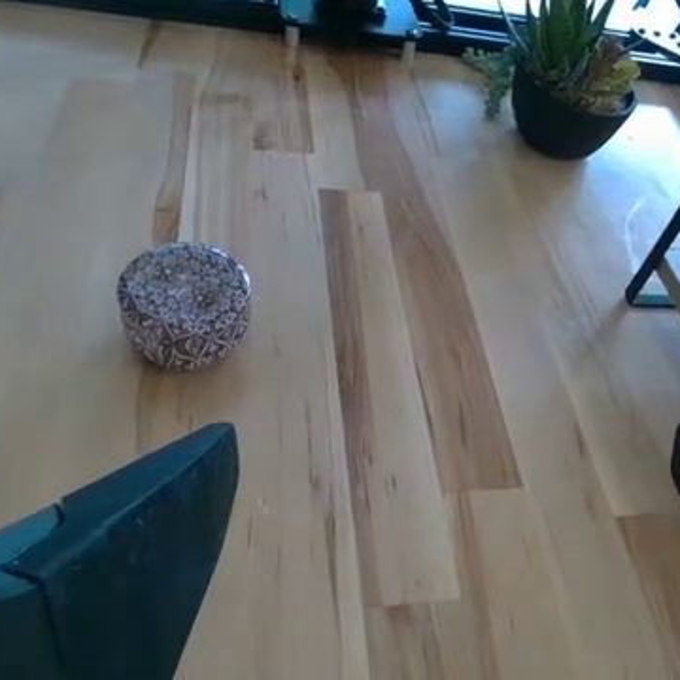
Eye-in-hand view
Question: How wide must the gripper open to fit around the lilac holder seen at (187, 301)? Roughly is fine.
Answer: ~59 mm.

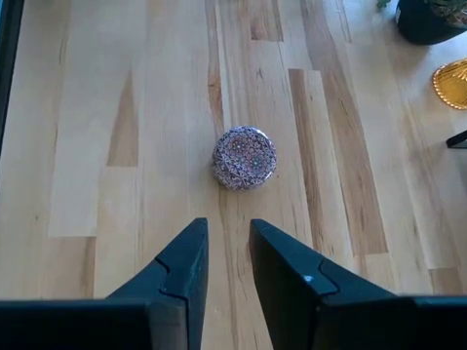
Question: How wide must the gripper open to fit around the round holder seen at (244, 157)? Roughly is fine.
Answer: ~63 mm.

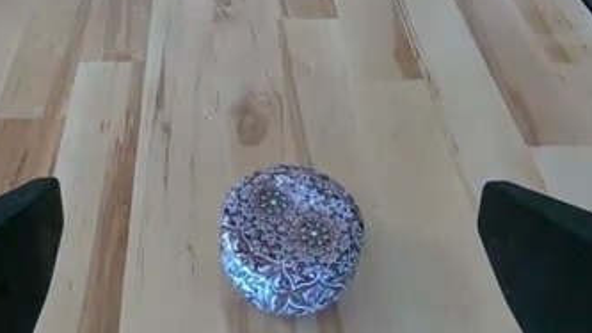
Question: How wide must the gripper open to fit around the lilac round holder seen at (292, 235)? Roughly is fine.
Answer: ~60 mm.

